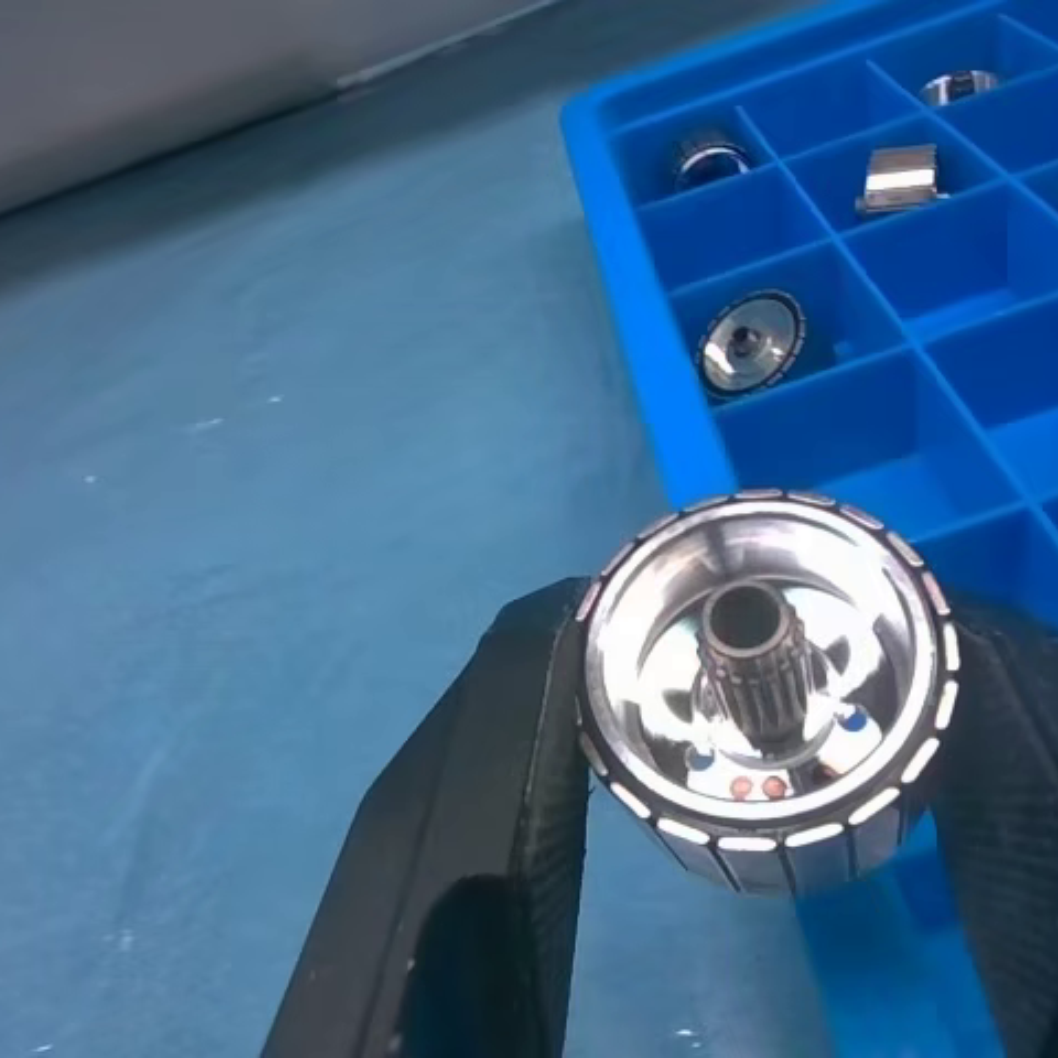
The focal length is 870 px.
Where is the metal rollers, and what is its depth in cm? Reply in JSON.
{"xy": [765, 684], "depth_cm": 8.1}
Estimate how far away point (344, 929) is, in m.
0.060
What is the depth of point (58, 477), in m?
0.377
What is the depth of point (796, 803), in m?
0.077
